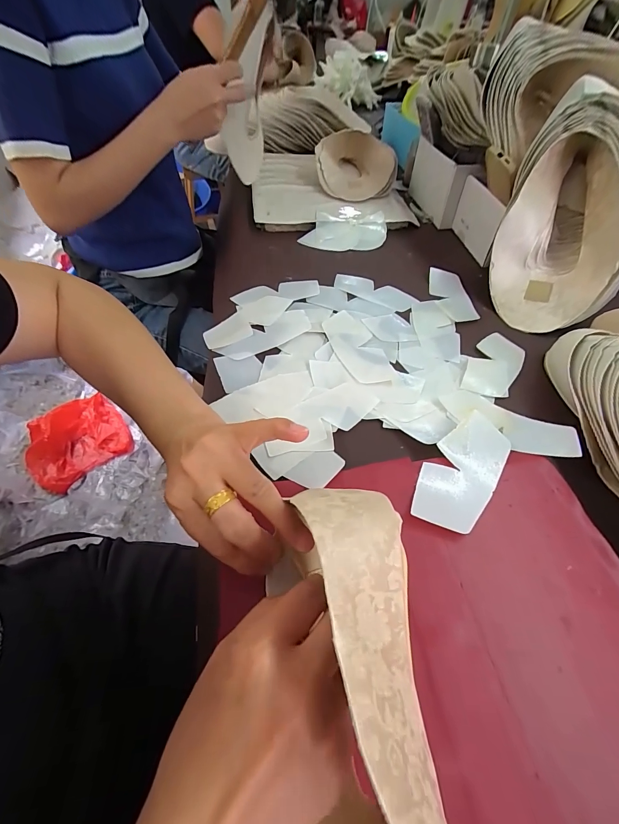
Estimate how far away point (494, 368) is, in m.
0.42
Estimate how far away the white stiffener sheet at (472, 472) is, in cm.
30.1
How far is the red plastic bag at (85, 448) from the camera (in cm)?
110.7
